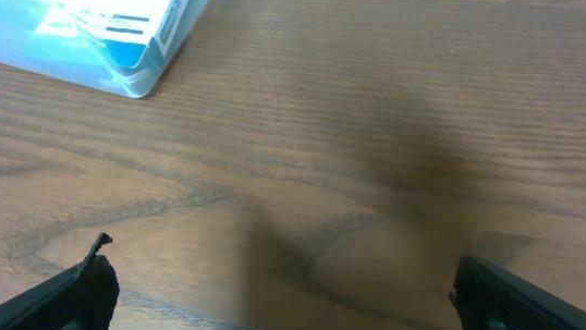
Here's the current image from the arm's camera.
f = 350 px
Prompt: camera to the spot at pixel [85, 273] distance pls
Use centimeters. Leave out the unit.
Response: 8.0

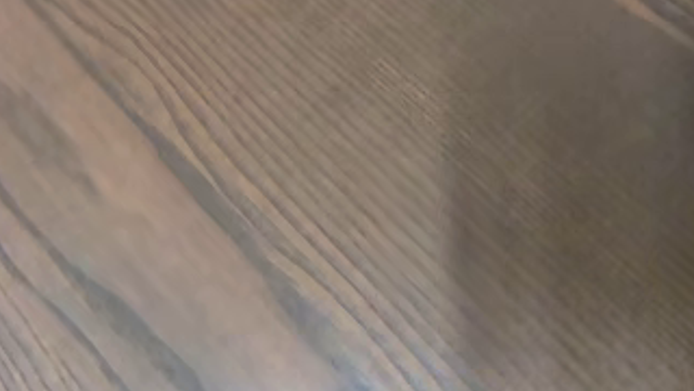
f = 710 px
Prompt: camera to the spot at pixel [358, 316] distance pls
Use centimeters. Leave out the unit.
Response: 28.8

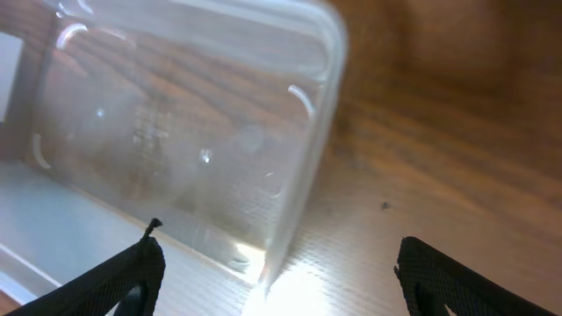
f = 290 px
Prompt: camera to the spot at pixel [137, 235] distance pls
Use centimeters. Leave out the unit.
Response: 25.5

